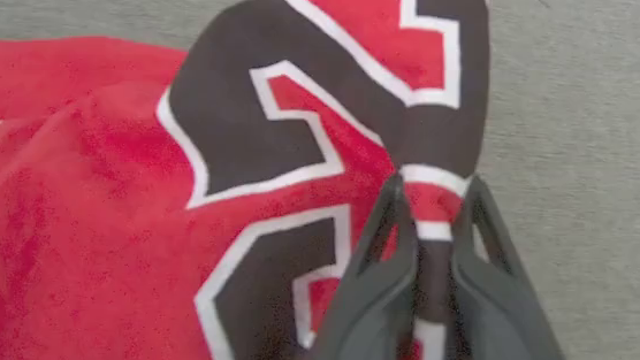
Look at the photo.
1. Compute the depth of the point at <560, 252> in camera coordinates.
228 millimeters
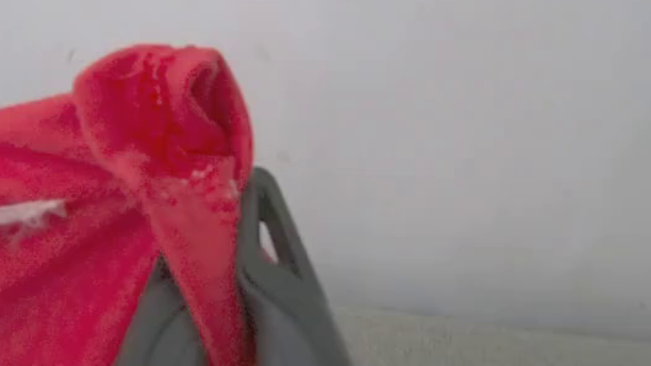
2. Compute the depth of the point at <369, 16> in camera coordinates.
361 millimeters
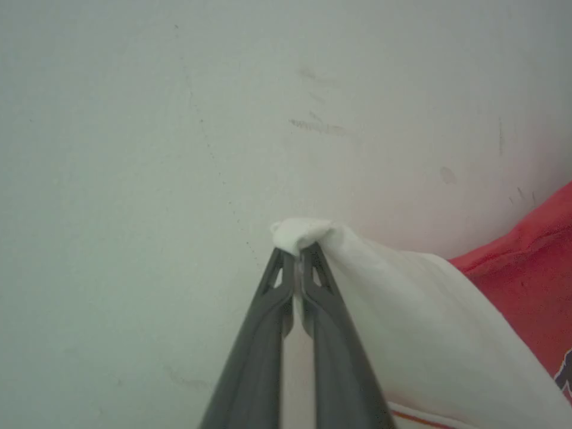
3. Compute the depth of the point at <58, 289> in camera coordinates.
136 millimeters
